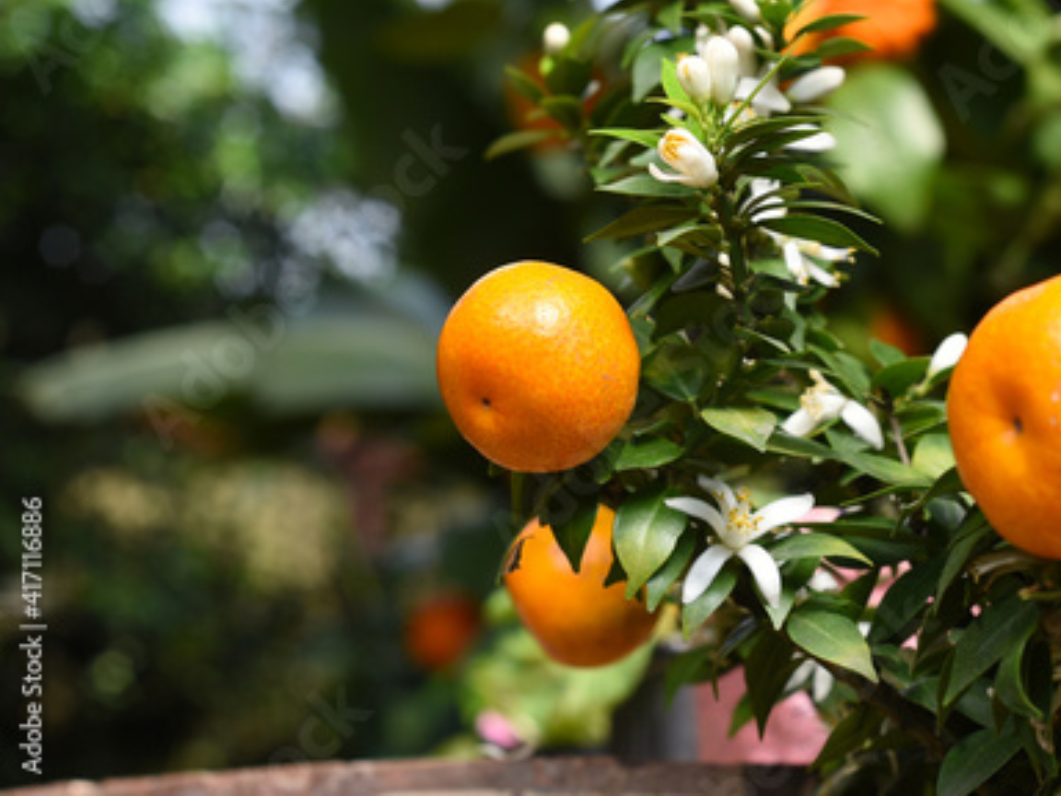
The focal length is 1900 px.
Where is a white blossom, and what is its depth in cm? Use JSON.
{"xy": [736, 537], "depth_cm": 38.4}
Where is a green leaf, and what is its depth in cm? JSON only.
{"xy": [888, 142], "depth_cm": 80.1}
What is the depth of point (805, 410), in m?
0.395
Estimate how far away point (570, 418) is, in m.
0.370
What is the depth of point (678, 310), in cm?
39.6
